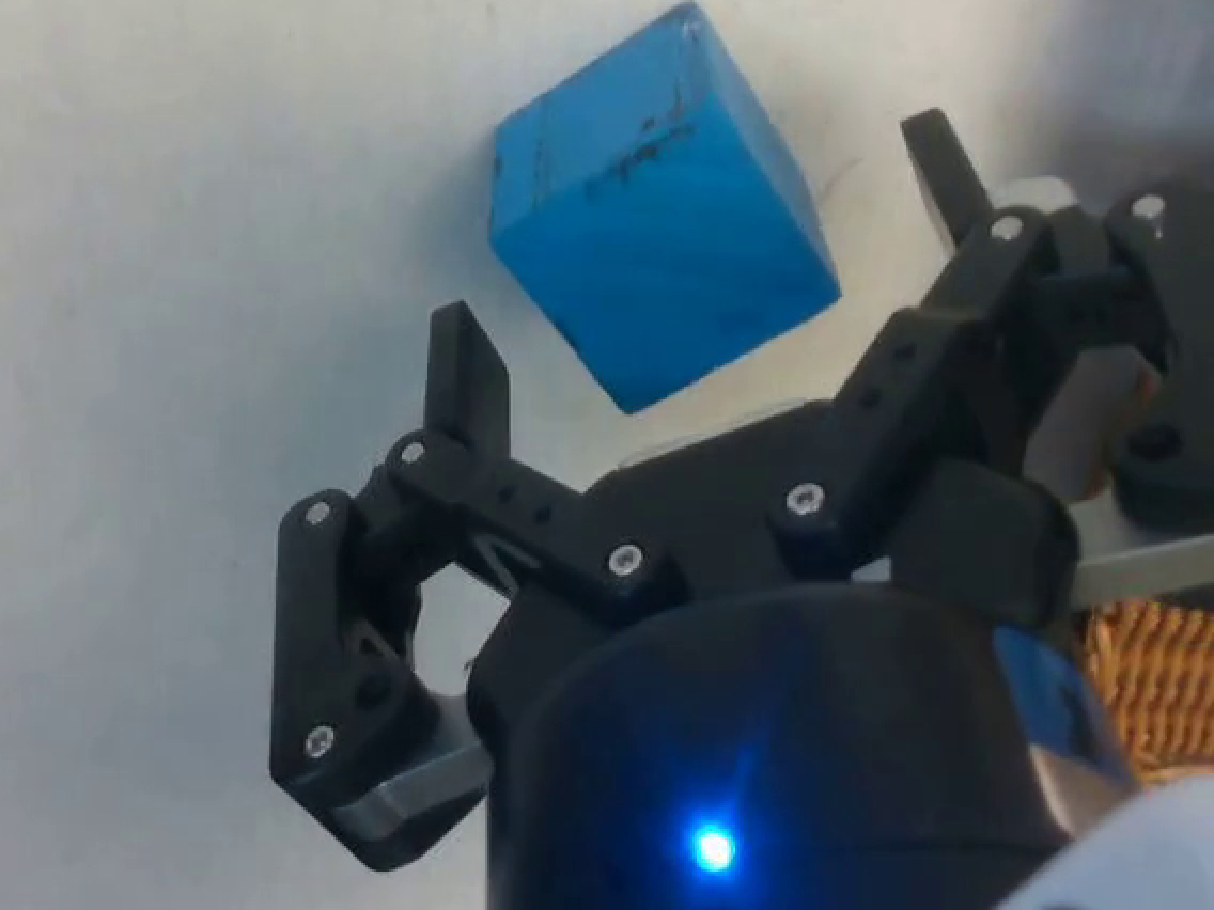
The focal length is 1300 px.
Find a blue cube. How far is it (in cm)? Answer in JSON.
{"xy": [655, 221], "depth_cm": 23.2}
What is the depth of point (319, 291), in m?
0.303
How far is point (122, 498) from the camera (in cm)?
34.3
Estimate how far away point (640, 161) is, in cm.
22.5
